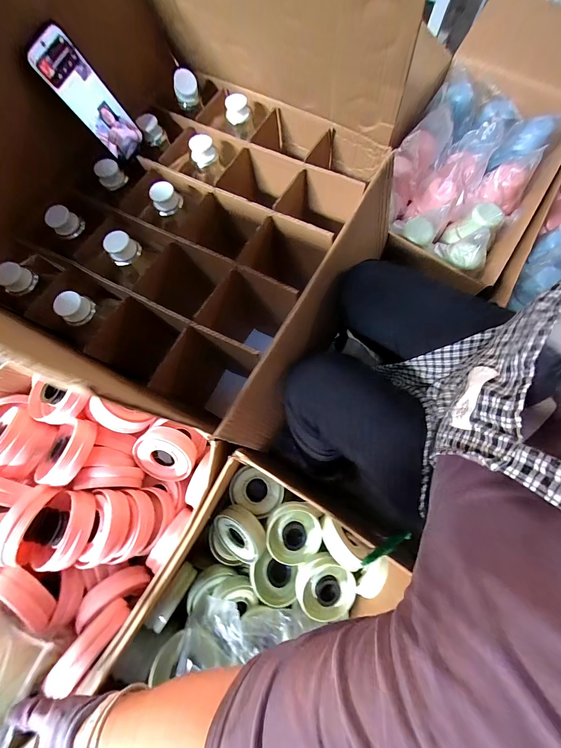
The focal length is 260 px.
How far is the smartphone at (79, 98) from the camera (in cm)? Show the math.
Edge pixels: (35, 35), (135, 155)
Actual span across the line of sight ~ 25.4 cm
Span in the image = sqrt((135 - 35)**2 + (155 - 35)**2) = 156 px
Distance = focal length * actual span / span in the image = 260 * 25.4 / 156 = 42.3 cm
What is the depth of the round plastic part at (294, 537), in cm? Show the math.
Edge pixels: (294, 501), (294, 566)
Actual span across the line of sight ~ 16.0 cm
Span in the image = 566 - 501 = 65 px
Distance = focal length * actual span / span in the image = 260 * 16.0 / 65 = 64.0 cm
